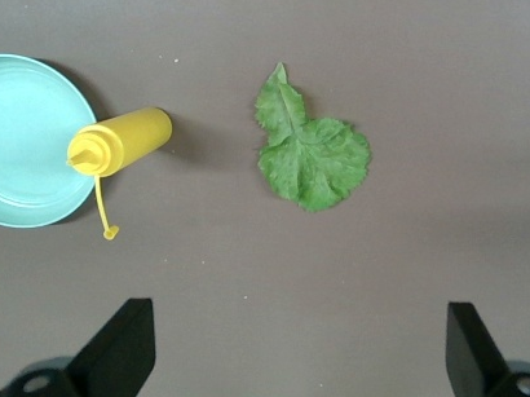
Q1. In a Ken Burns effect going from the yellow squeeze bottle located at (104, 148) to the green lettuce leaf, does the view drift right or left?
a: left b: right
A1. b

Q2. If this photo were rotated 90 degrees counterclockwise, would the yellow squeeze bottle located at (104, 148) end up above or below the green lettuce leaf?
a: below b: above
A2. a

